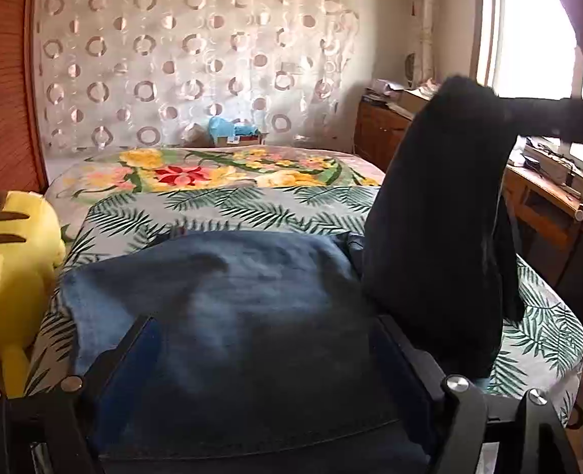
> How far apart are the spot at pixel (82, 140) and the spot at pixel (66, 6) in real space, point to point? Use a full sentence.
A string stretched from the spot at pixel (82, 140) to the spot at pixel (66, 6) would measure 0.903 metres.
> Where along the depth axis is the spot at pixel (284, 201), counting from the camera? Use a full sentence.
The spot at pixel (284, 201) has a depth from the camera of 0.468 metres.
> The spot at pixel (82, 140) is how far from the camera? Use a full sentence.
From where the picture was taken, the spot at pixel (82, 140) is about 1.574 metres away.
